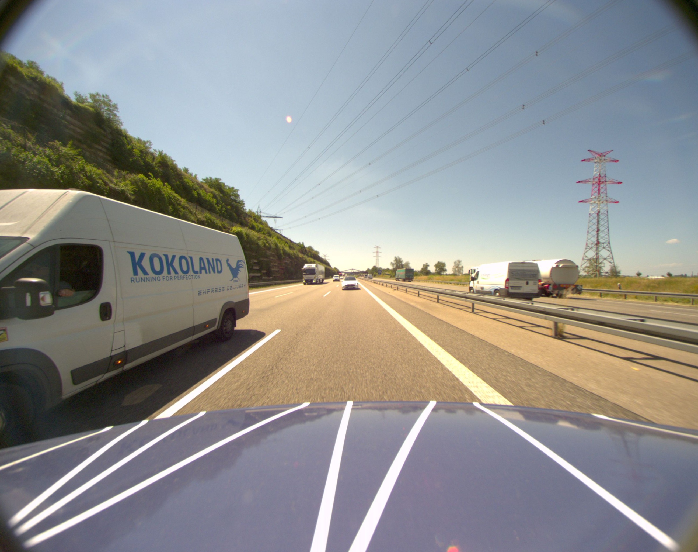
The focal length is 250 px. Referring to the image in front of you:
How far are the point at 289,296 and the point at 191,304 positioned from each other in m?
16.2

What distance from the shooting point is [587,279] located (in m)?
11.4

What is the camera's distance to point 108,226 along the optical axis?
3.25 metres

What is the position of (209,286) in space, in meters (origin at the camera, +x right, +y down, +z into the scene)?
(-3.02, 0.15, 5.24)

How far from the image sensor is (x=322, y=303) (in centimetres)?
1476

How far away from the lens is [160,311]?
3875 millimetres

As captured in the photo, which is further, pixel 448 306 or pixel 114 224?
pixel 448 306

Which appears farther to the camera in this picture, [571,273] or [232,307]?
[571,273]

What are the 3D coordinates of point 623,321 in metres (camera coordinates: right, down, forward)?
(10.21, 1.60, 9.15)

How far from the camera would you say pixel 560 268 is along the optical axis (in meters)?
11.5

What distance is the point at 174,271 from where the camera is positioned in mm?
4271

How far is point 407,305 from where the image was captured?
1274 cm

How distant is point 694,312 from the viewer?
13.2 metres

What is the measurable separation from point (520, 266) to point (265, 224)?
67.4m

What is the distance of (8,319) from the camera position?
223 centimetres

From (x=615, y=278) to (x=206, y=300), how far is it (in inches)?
1509

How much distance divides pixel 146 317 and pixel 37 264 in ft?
4.15

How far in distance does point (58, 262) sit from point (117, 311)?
80 centimetres

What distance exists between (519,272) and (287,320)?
12.3 m

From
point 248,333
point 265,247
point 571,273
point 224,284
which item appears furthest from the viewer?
point 265,247

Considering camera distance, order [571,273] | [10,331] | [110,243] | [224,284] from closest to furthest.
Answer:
[10,331] → [110,243] → [224,284] → [571,273]

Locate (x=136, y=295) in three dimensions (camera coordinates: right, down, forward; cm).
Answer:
(-304, 24, 348)

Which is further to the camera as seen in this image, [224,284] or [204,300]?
[224,284]
